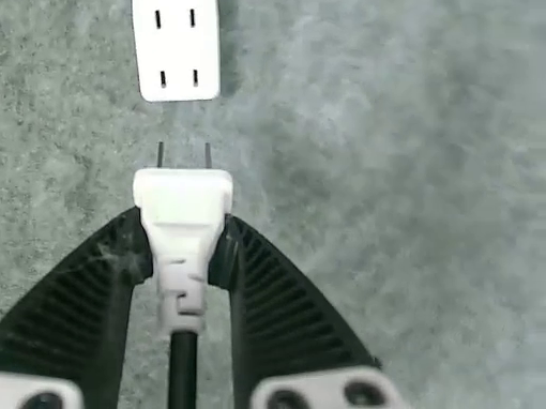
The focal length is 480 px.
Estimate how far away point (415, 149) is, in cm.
21.5
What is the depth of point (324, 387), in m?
0.074
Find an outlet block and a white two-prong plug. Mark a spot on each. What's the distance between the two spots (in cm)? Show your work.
Outlet block: pixel (175, 29), depth ≈ 17.1 cm
White two-prong plug: pixel (183, 199), depth ≈ 11.5 cm
Gap in the image plane ≈ 5.5 cm
Depth gap = 17.1 − 11.5 = 5.6 cm
Straight-line distance = √(gap in the image plane² + depth gap²) = √(5.5² + 5.6²) = 7.8 cm
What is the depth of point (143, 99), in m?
0.202
